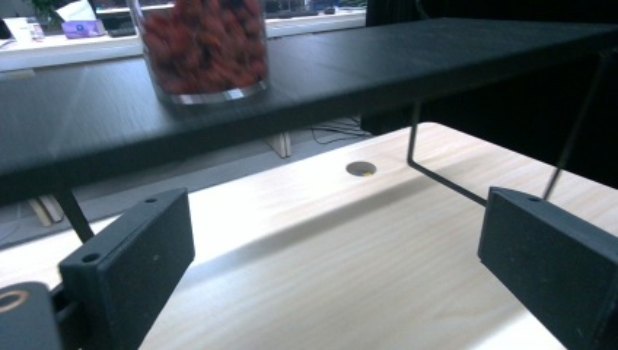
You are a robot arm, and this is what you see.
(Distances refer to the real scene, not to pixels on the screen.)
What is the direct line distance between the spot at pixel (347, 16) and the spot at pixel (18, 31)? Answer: about 4.8 ft
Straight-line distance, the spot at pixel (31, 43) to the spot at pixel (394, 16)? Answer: about 5.0 ft
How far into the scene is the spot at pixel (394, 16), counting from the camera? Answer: about 4.1 ft
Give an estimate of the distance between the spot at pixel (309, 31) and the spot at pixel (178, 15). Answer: about 4.9 ft
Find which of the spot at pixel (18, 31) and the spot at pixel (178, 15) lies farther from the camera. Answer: the spot at pixel (18, 31)
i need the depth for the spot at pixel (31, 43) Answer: about 4.3 ft
